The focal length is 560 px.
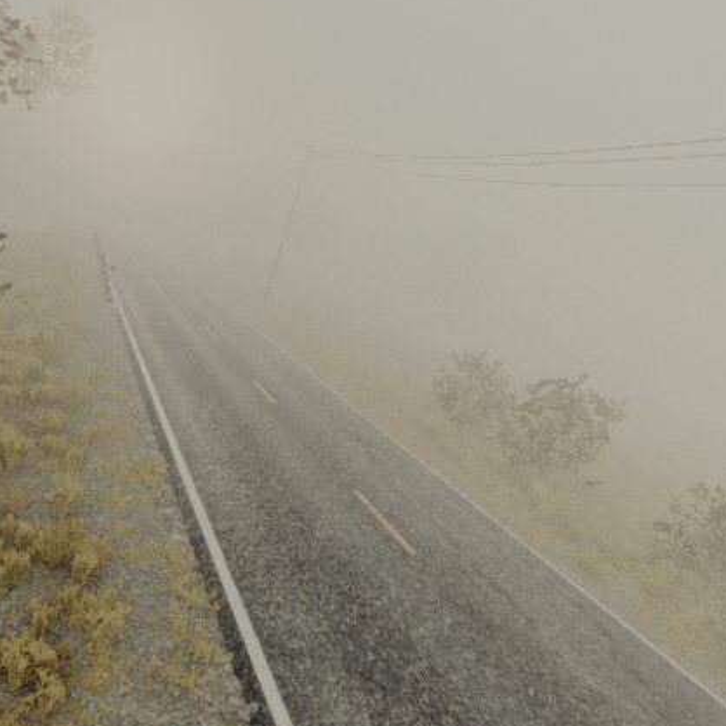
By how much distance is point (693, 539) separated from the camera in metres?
14.5

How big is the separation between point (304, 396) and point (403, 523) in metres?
7.85

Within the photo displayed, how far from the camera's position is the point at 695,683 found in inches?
369

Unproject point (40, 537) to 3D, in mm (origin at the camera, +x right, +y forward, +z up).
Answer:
(-4034, 6484, -2192)

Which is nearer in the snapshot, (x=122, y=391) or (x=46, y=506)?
(x=46, y=506)

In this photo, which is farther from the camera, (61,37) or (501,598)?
(61,37)

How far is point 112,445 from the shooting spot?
10.4 meters

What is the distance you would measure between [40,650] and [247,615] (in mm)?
2509

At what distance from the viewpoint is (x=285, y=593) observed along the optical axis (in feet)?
24.8

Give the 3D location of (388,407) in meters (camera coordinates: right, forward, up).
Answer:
(0.86, 21.68, -1.72)

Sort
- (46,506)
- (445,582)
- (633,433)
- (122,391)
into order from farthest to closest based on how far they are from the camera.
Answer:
(633,433)
(122,391)
(445,582)
(46,506)

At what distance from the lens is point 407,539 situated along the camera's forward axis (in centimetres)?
1038

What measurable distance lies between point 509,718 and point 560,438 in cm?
1162

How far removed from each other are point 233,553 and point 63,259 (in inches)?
1037

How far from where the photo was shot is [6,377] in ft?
38.1

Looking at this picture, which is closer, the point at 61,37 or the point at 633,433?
the point at 61,37

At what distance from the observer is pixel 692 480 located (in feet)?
90.0

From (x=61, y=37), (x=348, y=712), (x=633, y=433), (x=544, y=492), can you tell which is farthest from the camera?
(x=633, y=433)

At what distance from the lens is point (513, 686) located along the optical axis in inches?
288

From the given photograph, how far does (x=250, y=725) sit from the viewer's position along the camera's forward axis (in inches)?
217
